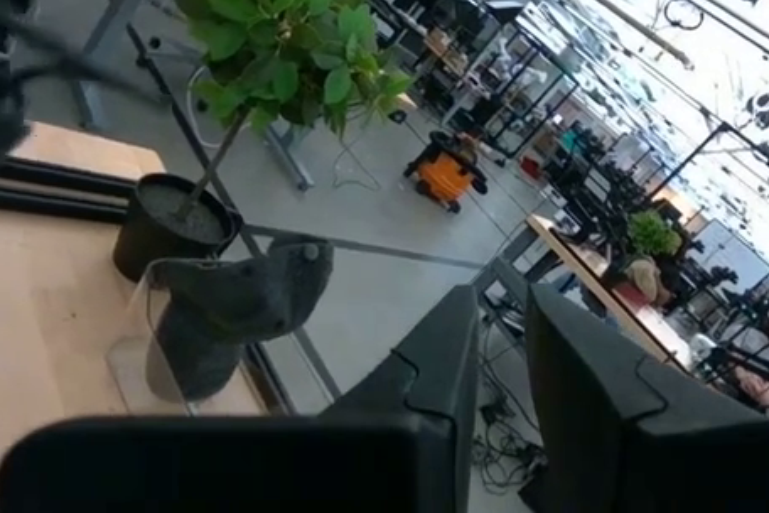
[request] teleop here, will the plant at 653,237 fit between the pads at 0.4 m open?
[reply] Yes
